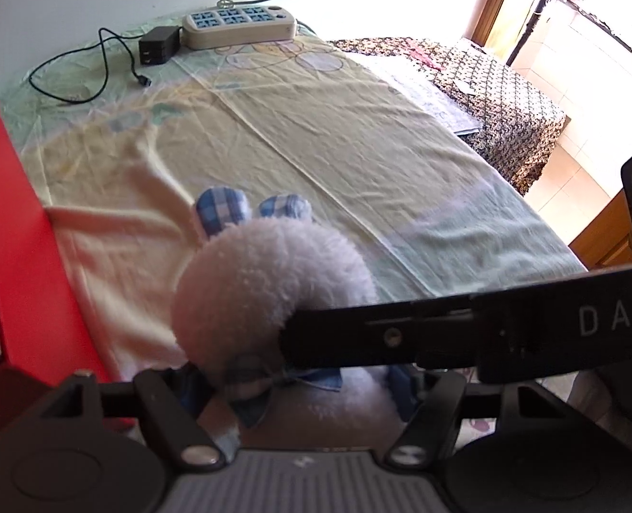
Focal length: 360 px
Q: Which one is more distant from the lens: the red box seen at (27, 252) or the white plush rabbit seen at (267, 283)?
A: The red box
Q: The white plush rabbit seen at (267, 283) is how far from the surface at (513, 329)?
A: Roughly 6.7 centimetres
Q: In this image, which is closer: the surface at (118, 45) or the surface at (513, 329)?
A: The surface at (513, 329)
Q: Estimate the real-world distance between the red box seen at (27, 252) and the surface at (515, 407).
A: Roughly 21.1 centimetres
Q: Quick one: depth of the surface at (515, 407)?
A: Roughly 7.3 centimetres
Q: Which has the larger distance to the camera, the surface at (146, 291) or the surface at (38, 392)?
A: The surface at (146, 291)
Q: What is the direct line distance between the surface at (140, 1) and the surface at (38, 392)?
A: Roughly 64.0 centimetres
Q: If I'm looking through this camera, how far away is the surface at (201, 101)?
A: Roughly 35.3 centimetres
